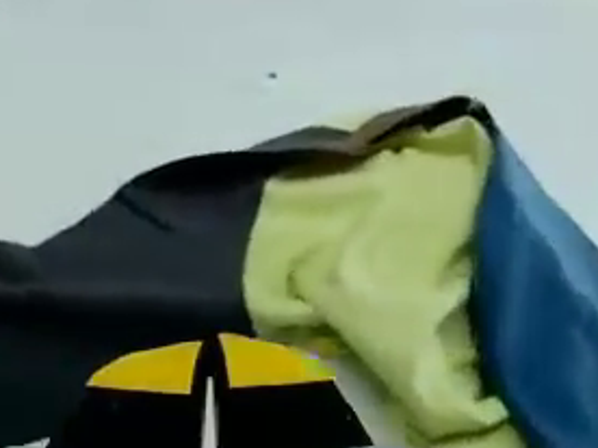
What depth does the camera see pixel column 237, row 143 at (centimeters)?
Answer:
Approximately 33.2cm.
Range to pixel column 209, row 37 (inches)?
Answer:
About 19.2in from the camera.
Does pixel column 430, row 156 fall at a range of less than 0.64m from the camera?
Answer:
Yes.
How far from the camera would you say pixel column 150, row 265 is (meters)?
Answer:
That's 0.231m.
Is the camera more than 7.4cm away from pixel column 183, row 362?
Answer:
Yes.
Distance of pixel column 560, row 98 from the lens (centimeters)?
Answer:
I'd say 42.5cm.
